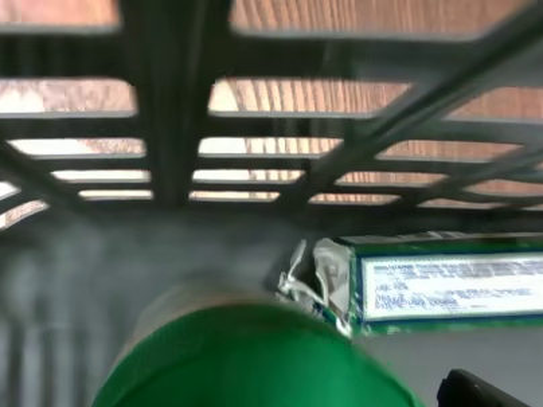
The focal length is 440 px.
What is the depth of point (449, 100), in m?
0.06
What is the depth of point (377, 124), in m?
0.07
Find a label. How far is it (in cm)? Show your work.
Location: (497, 284)
Endpoints: (495, 254), (497, 313)
Apparent size = sqrt((497 - 495)**2 + (313 - 254)**2) = 59 px
Real size ~ 1.7 cm
Depth = focal length * real size / apparent size = 440 * 1.7 / 59 = 12.7 cm
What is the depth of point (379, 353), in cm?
15.6
